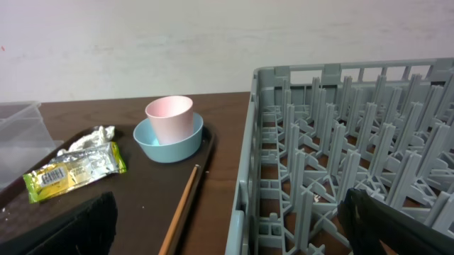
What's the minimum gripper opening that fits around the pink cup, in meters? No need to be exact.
Approximately 0.06 m.
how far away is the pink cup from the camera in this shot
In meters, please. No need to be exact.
Approximately 0.39 m.
